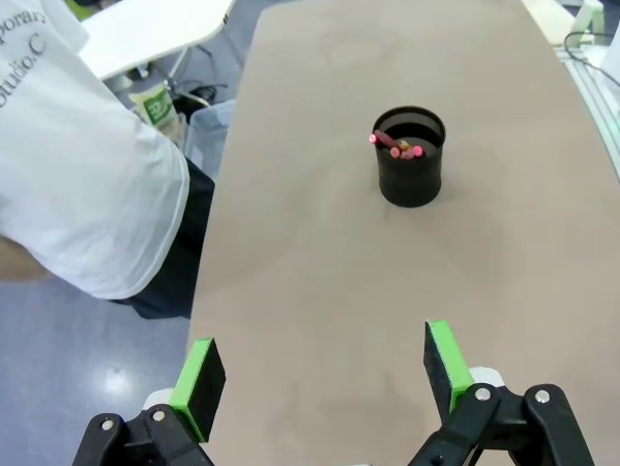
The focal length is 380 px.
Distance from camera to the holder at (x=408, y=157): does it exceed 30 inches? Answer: nope
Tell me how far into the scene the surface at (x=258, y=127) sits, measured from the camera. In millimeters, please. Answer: 596 millimeters
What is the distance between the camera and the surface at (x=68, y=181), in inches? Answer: 18.2 inches
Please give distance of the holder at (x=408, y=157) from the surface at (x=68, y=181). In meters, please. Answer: 0.459 meters
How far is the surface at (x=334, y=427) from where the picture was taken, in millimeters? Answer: 371 millimeters
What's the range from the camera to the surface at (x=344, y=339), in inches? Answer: 16.3 inches
